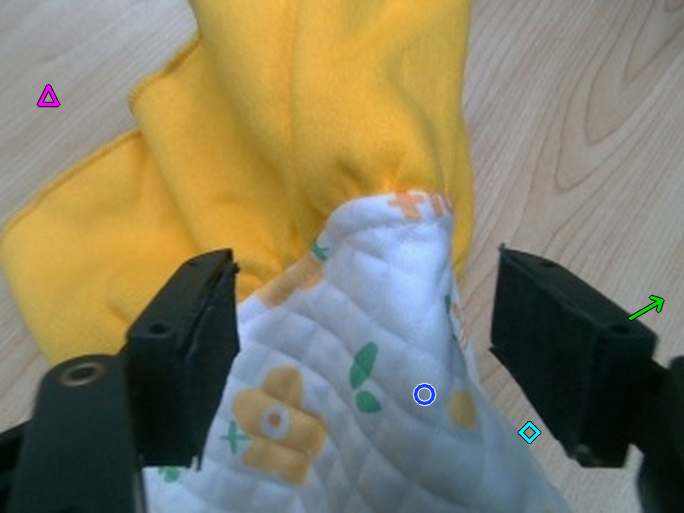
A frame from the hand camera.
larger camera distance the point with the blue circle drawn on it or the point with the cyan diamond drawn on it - The point with the cyan diamond drawn on it
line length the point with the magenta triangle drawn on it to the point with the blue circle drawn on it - 20.8 cm
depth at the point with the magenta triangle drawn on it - 20.0 cm
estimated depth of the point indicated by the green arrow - 17.5 cm
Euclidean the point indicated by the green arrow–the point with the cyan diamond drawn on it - 7.2 cm
